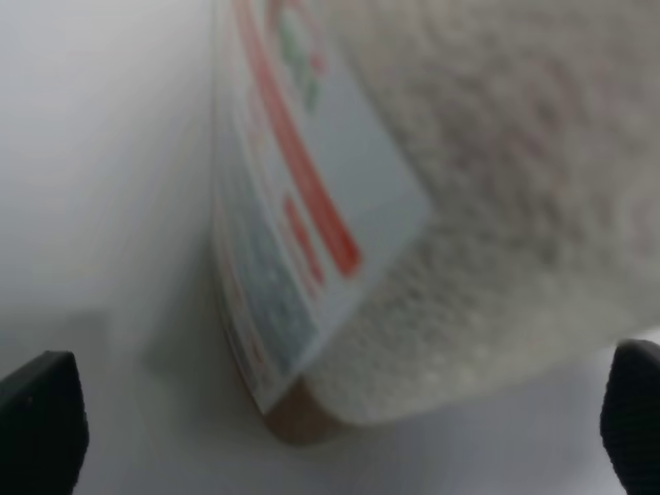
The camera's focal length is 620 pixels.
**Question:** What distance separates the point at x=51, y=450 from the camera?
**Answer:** 10.6 cm

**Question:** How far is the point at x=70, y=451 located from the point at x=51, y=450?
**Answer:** 0.7 cm

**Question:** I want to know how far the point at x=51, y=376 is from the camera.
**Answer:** 10.6 cm

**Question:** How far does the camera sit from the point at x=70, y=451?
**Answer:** 11.3 cm

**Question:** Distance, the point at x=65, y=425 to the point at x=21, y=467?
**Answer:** 1.5 cm

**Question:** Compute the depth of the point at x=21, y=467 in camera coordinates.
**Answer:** 9.6 cm

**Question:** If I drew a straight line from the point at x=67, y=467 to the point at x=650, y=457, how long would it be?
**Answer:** 10.2 cm

